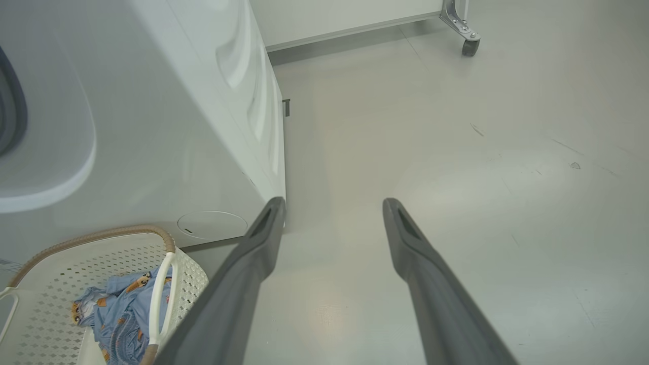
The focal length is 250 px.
Operator: how far is it the spot at pixel (104,148) to the spot at pixel (536,70)
[mm]
Robot: roughly 915mm
Operator: Given the spot at pixel (519,174) and the spot at pixel (536,70), return the one farther from the camera.
Robot: the spot at pixel (536,70)
Operator: Guess how far the spot at pixel (441,145) is from the lens. [mm]
Robot: roughly 539mm
